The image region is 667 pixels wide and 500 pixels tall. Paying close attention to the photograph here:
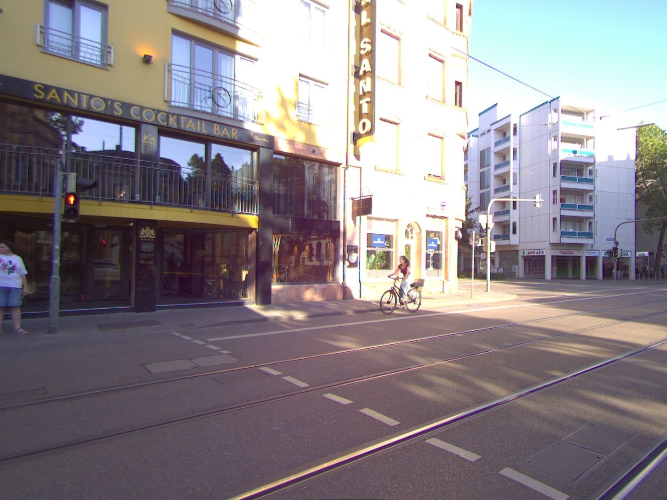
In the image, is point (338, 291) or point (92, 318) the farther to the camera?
point (338, 291)

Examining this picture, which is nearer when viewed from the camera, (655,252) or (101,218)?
(101,218)

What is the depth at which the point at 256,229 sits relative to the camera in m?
13.6

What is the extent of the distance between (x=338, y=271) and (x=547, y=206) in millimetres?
35489

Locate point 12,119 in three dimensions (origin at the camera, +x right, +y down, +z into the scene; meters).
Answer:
(-7.60, -2.96, 10.12)

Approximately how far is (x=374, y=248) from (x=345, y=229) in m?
5.20

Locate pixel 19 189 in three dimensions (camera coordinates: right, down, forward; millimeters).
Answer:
(-7373, -1364, 10015)

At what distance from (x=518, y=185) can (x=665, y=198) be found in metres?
17.1

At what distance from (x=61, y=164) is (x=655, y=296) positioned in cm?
2253

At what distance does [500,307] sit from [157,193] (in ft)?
35.8

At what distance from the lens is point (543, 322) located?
977 centimetres

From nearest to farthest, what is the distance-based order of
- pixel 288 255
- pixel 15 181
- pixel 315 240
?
pixel 15 181
pixel 315 240
pixel 288 255

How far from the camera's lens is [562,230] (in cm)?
4158

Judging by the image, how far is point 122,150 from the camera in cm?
1143

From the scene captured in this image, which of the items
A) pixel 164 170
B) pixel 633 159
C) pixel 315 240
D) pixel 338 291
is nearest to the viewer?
pixel 164 170

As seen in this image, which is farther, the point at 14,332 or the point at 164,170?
the point at 164,170

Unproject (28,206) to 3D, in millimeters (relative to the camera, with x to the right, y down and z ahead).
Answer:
(-6914, -941, 9667)

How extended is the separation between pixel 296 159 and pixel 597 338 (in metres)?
10.6

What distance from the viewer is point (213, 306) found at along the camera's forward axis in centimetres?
1189

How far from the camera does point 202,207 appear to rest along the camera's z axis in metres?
11.8

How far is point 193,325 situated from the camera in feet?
31.8

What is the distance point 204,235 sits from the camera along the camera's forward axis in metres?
20.5

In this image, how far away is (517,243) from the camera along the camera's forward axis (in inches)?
1841
